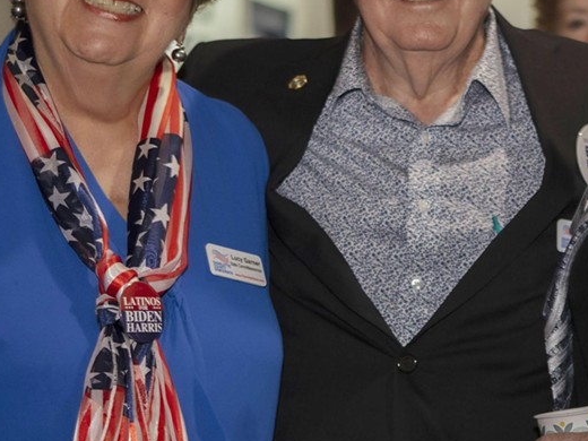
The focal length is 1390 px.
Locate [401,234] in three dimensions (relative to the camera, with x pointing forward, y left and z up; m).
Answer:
(2.51, -0.19, -0.03)

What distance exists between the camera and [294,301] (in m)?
2.50

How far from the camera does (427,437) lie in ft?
7.89

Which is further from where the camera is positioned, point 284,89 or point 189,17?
point 284,89

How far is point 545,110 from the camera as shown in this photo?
263 centimetres

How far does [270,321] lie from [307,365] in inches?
6.2

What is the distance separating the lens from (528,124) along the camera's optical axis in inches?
104

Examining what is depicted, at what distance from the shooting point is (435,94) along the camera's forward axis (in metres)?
2.67

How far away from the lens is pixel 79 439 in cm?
205

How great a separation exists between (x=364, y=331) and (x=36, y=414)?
2.04 feet

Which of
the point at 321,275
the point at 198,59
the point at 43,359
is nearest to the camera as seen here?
the point at 43,359

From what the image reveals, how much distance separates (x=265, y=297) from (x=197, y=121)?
0.35 metres

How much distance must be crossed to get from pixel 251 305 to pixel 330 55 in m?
0.68

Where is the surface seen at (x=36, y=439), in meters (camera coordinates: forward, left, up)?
(2.05, 0.36, -0.31)

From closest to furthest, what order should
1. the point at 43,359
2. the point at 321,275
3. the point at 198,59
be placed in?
the point at 43,359
the point at 321,275
the point at 198,59

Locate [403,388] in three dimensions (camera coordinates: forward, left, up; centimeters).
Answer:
(241, -19, -29)

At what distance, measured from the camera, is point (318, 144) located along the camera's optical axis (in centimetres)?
266

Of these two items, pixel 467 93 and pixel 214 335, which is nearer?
pixel 214 335

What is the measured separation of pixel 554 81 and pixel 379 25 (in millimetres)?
372

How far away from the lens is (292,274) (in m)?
2.52

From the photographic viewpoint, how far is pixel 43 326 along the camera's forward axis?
2.06m

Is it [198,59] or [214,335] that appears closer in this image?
[214,335]

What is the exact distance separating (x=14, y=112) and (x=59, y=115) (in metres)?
0.08
